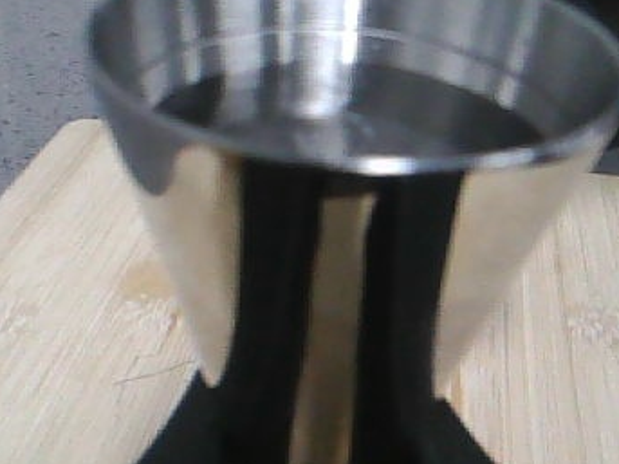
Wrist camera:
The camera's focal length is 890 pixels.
**Work out whether point (x=484, y=71) or point (x=616, y=120) is the more distant one.**
point (x=484, y=71)

**From the viewpoint of this shot, is point (x=295, y=358) under 40mm away?**
nope

**Give me the range from the camera to point (x=2, y=246). [millimeters] Roughly is fine.**
266mm

**Work out how far point (x=583, y=42) is from the camera's viewpoint. [millimeters] Roughly is fine.**
83mm

**Say whether point (x=327, y=206) sits closer to the lens than point (x=352, y=428) does.**
yep

